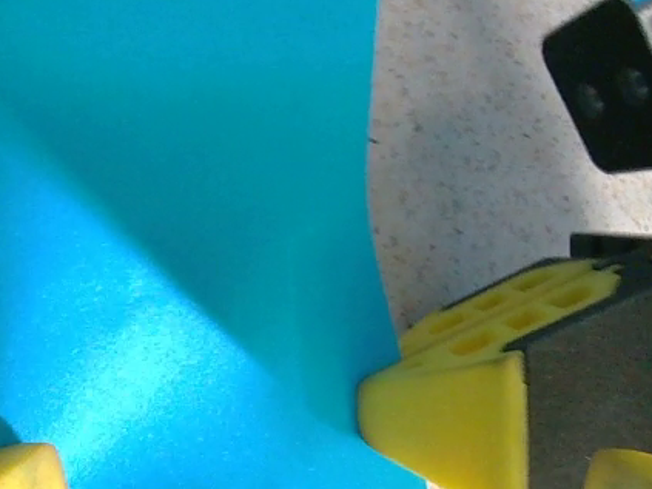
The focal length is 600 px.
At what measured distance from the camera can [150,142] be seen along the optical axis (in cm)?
11.9

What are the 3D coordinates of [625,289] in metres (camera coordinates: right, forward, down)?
(0.060, 0.121, 0.009)

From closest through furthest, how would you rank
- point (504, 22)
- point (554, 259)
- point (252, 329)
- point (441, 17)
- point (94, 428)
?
1. point (94, 428)
2. point (252, 329)
3. point (554, 259)
4. point (441, 17)
5. point (504, 22)

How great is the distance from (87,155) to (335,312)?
6.5 cm

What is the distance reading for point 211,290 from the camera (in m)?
0.123

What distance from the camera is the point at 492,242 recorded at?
0.209 metres

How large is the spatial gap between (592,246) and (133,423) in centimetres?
13.3

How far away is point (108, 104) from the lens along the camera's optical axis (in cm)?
11.4

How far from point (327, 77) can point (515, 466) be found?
0.100m

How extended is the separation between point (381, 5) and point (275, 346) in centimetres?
10.4

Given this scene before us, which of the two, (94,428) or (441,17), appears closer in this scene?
(94,428)

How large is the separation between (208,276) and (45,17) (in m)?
0.056

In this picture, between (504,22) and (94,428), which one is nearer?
(94,428)

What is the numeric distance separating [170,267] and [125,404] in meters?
0.027

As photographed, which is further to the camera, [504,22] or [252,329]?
[504,22]

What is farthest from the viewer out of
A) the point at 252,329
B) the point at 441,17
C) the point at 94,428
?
the point at 441,17

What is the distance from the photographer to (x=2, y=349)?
0.096 m

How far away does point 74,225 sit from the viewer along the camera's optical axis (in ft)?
0.348

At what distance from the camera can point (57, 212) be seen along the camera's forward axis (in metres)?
0.104

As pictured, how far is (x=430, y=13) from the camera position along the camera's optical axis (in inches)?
7.45

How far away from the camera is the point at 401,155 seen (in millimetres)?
176

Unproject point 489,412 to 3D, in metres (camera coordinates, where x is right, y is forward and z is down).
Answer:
(0.031, 0.115, 0.032)

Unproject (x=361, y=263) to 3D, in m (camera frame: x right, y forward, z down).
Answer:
(0.009, 0.152, 0.005)
